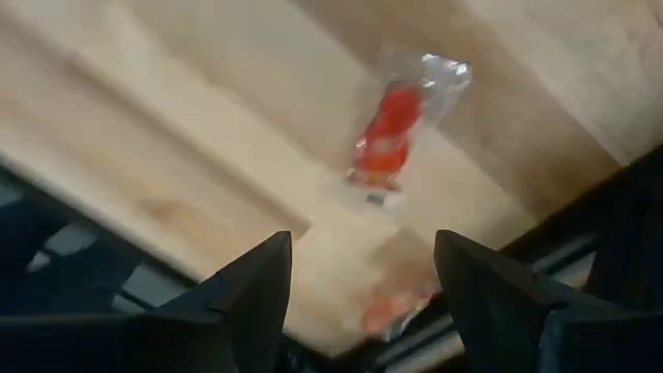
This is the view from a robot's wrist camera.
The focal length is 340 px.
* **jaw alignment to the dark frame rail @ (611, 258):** right: 11 centimetres, then down: 2 centimetres
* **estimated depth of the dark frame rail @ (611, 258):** 14 centimetres
